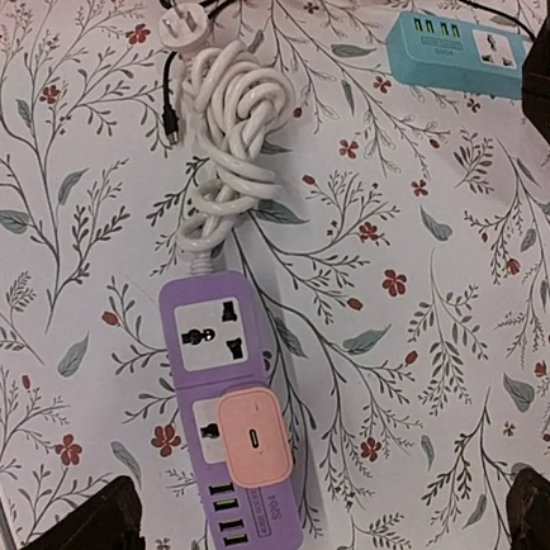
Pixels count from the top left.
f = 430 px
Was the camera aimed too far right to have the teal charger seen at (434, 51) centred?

no

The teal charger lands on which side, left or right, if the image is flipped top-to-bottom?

right

